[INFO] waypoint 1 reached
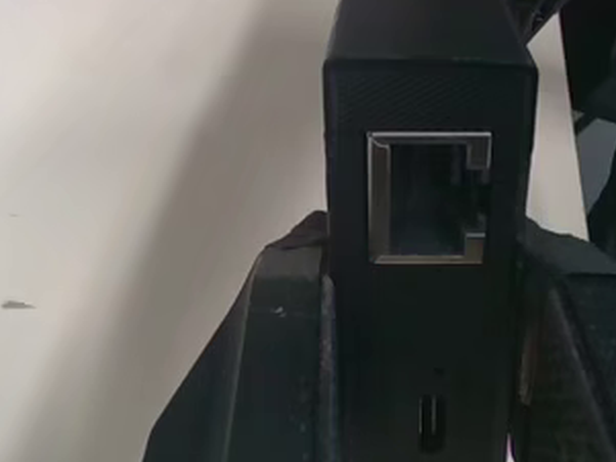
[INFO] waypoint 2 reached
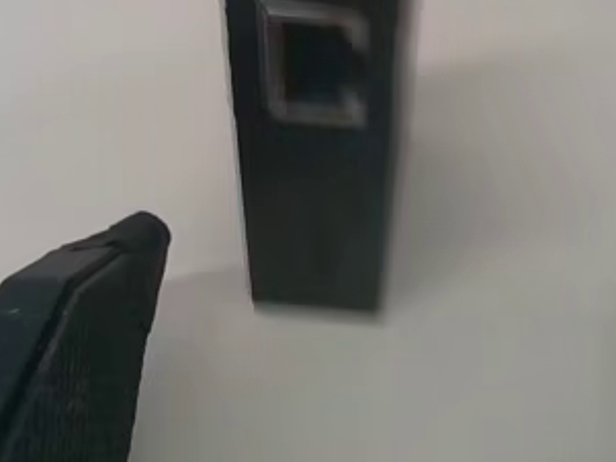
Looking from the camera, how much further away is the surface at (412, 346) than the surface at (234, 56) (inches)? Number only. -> 0.9
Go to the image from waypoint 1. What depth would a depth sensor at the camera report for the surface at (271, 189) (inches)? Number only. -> 10.6
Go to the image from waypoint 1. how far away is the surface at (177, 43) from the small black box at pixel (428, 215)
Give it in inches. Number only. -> 9.8
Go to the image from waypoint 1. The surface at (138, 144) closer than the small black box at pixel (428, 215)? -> No.
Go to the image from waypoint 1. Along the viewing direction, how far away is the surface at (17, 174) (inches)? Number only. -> 9.2
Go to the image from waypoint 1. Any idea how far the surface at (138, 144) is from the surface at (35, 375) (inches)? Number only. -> 3.6
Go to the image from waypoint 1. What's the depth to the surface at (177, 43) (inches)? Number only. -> 12.2
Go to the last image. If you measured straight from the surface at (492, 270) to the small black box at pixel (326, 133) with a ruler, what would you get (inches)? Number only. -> 1.6
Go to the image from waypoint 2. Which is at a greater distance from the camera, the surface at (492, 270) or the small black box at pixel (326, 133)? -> surface at (492, 270)
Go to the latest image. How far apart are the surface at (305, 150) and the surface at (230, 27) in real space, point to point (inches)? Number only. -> 0.7
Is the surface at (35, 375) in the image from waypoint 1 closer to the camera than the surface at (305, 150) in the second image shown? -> No.
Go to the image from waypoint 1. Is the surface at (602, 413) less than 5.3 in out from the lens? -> Yes.
